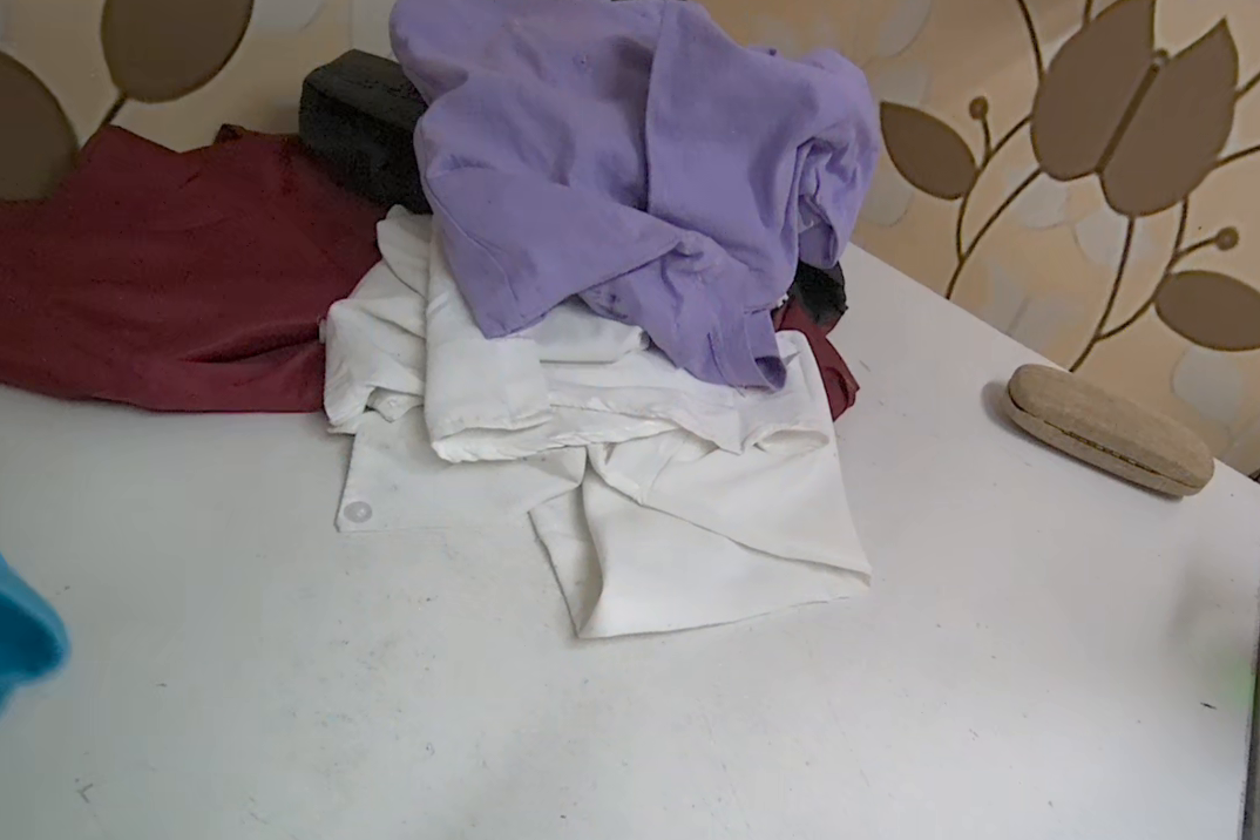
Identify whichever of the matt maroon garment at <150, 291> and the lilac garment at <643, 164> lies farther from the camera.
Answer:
The lilac garment, by depth.
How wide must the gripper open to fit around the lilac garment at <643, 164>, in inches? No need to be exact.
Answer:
Probably around 10 inches.
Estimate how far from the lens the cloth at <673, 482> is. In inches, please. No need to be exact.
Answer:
About 16 inches.
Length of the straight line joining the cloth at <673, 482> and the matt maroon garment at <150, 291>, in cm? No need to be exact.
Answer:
27 centimetres
